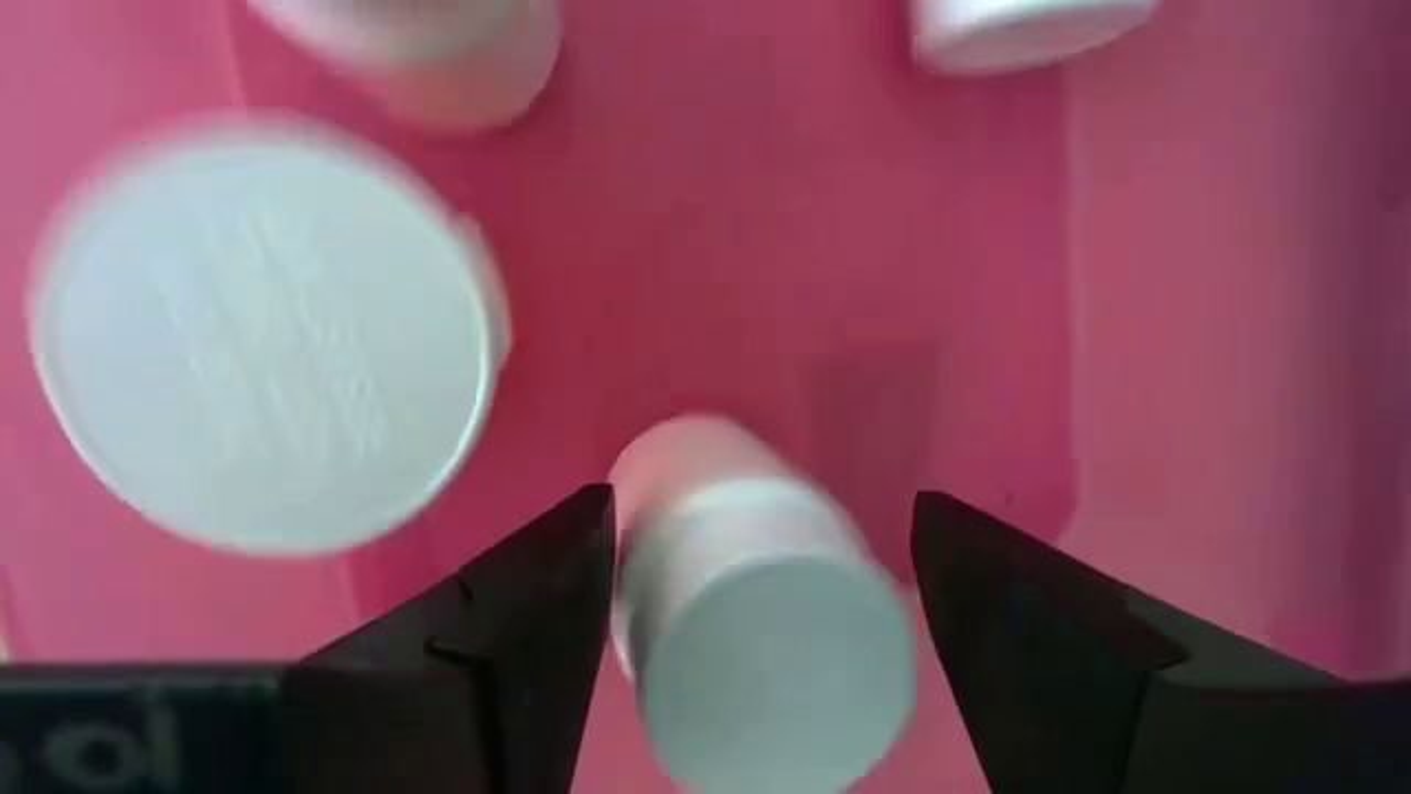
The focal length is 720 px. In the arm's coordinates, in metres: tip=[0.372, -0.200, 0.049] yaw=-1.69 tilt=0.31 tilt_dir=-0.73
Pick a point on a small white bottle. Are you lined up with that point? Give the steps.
Small white bottle: pixel (759, 629)
Where the gripper would land: (776, 528)
Offset right in the picture ≈ -0.008 m
Offset up in the picture ≈ -0.006 m
Picture right, in the arm's axes = (cos(yaw), sin(yaw)) = (cos(-1.69), sin(-1.69)) = (-0.119, -0.993)
Picture up, in the arm's axes = (-sin(yaw), cos(yaw)) = (0.993, -0.119)
Move = offset right × picture right + offset up × picture up = -0.008 × (-0.119, -0.993) + (-0.006) × (0.993, -0.119) = (-0.005, 0.009) m
Target = tip + move = (0.372, -0.200) + (-0.005, 0.009) = (0.367, -0.191) m
Length of the move = √((-0.005)² + 0.009²) = 0.010 m
Lined up (within 0.02 m)? 0.010 < 0.02, so yes
